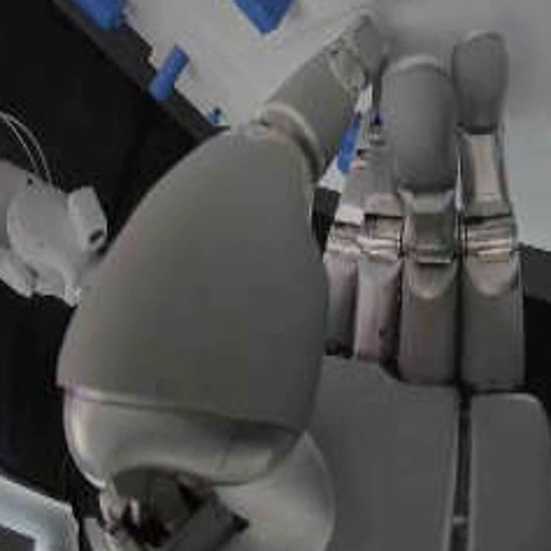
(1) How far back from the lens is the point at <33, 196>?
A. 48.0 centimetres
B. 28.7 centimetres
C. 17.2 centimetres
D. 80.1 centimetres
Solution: B.
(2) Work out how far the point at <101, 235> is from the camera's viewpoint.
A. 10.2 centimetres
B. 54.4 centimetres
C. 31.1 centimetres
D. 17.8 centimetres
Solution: C.
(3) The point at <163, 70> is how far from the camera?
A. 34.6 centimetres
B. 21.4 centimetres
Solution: B.
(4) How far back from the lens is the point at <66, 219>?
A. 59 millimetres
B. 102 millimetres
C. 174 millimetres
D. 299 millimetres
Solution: D.
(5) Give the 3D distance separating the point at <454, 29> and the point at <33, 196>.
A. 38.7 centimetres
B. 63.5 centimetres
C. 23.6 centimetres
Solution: A.
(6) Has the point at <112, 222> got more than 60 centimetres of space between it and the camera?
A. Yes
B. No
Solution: A.
